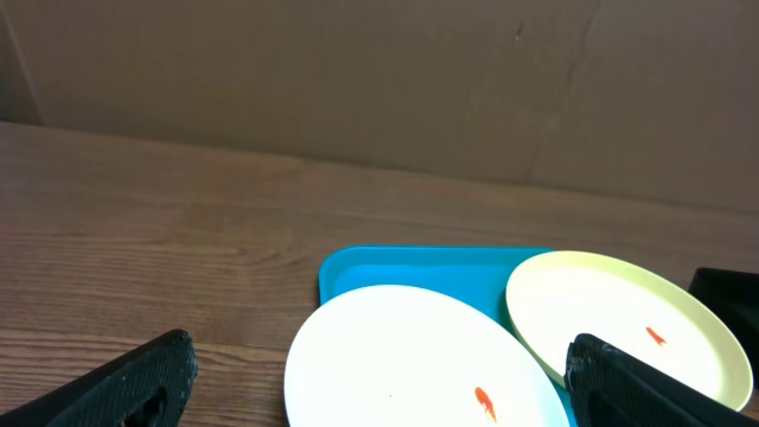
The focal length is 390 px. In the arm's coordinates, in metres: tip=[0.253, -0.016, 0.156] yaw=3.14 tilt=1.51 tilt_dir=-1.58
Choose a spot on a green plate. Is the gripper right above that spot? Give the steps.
Green plate: pixel (627, 320)
Spot straight below the gripper: below the image
Offset right in the image ≈ 0.256 m
Offset up in the image ≈ 0.190 m
Image right, in the arm's axes = (cos(yaw), sin(yaw)) = (cos(3.14), sin(3.14)) = (-1.000, 0.002)
Image up, in the arm's axes = (-sin(yaw), cos(yaw)) = (-0.002, -1.000)
Move = offset right × image right + offset up × image up = 0.256 × (-1.000, 0.002) + 0.190 × (-0.002, -1.000) = (-0.256, -0.189) m
New position = tip + move = (0.253, -0.016) + (-0.256, -0.189) = (-0.003, -0.205) m
Length of the move = √((-0.256)² + (-0.189)²) = 0.318 m
Lined up (within 0.02 m)? 0.318 ≥ 0.02, so no
